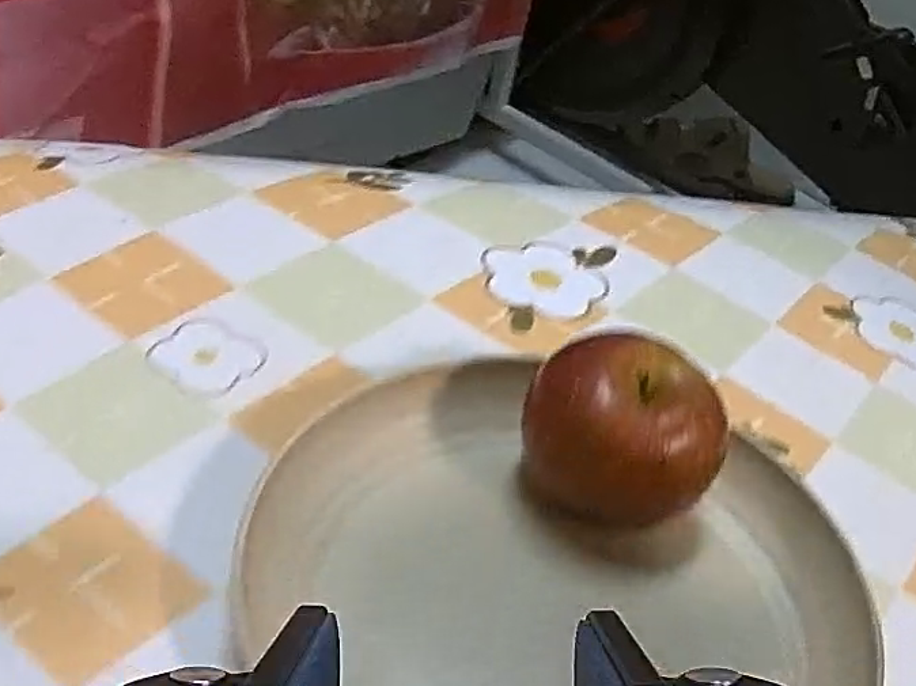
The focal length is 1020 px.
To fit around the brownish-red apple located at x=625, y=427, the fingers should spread 0.065m.
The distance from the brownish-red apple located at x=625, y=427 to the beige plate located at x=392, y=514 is 0.079m.
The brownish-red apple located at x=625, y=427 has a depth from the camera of 0.306m.
